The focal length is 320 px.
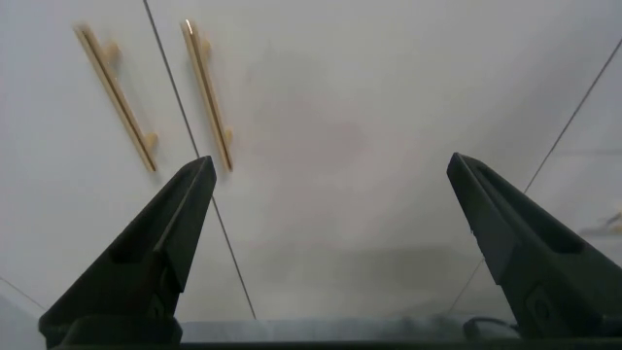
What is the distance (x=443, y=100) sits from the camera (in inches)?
12.05

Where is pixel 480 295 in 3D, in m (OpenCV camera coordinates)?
(0.350, 0.236, 0.643)

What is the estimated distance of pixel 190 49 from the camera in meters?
0.239

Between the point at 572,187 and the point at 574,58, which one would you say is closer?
the point at 574,58

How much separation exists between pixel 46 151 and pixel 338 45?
0.322m

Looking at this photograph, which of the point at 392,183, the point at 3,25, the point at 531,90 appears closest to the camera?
the point at 3,25

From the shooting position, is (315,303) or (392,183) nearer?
(392,183)

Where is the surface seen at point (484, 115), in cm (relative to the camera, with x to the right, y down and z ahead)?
(17.8, -6.6, 32.0)

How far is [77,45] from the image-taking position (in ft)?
0.834

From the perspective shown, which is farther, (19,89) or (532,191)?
(532,191)

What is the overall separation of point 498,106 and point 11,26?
0.428 m

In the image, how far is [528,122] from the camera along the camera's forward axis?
1.076 ft

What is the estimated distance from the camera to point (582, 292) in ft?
0.223

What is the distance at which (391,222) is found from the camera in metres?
0.446

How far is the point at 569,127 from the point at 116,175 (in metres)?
0.507

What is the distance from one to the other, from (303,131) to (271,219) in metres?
0.155

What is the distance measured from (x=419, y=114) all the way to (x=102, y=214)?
40.9 centimetres

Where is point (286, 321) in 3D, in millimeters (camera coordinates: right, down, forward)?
(-55, 327, 729)

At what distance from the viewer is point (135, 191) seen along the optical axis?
383 mm

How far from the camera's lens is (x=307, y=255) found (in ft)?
1.658

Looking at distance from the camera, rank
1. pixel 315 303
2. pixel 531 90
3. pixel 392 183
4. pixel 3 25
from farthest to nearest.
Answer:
pixel 315 303 > pixel 392 183 > pixel 531 90 > pixel 3 25

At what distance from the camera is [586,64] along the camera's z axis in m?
0.285

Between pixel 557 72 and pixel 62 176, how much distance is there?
20.74 inches
